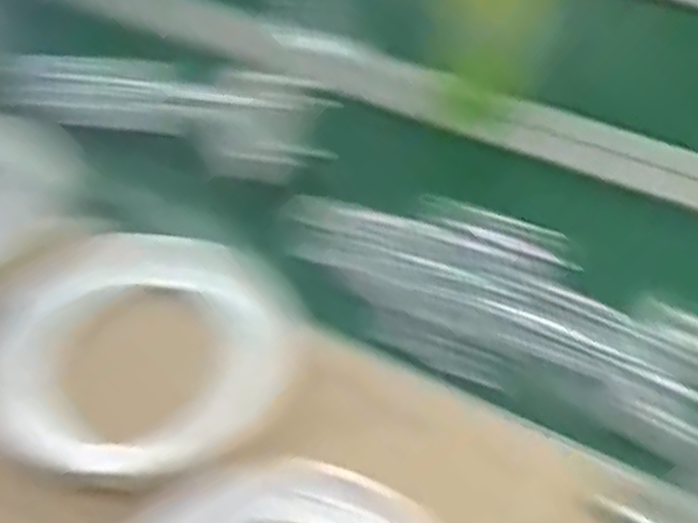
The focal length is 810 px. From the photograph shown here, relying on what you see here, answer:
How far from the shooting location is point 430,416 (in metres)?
0.616

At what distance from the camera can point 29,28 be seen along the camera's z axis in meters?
1.136

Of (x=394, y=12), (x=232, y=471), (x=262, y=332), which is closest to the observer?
(x=232, y=471)

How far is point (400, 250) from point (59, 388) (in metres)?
0.292

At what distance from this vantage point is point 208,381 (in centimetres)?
63.6

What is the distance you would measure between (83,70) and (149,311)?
0.334 metres

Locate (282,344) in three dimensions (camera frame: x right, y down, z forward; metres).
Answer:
(-0.055, 0.069, 0.665)

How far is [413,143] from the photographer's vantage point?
0.868 meters

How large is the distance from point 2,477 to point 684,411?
0.533 m

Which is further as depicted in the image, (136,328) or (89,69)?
(89,69)

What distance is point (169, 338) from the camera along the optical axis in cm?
64.9

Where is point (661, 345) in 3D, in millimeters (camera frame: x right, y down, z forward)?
(220, 59, 581)

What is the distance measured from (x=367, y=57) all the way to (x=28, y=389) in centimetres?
60.7

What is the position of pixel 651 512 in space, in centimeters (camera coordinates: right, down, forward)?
(20.6, 17.1, 56.1)

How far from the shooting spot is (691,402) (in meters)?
0.571

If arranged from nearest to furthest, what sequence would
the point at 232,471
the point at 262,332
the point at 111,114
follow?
the point at 232,471 < the point at 262,332 < the point at 111,114

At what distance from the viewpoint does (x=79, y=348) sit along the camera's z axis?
2.040 ft

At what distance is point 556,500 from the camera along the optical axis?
1.843 ft

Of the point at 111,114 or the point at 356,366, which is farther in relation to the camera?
the point at 111,114

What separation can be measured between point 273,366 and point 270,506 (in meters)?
0.135

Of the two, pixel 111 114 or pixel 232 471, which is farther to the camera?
pixel 111 114

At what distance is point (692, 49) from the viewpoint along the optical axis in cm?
102.1

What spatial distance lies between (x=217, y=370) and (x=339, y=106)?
332 mm
